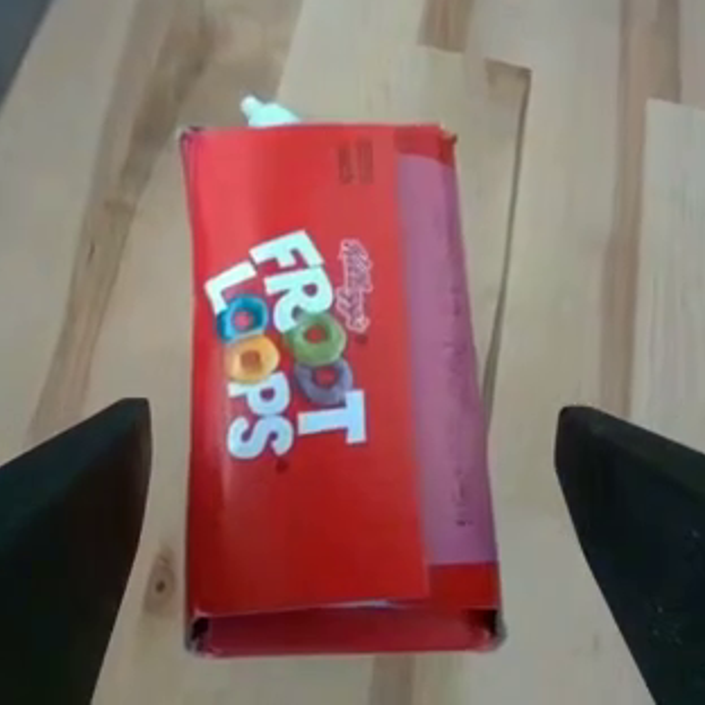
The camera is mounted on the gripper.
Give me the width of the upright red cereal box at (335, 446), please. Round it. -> Approx. 4 centimetres
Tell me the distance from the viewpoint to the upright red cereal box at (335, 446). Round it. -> Approx. 9 centimetres
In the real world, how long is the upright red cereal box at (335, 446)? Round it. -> Approx. 7 centimetres
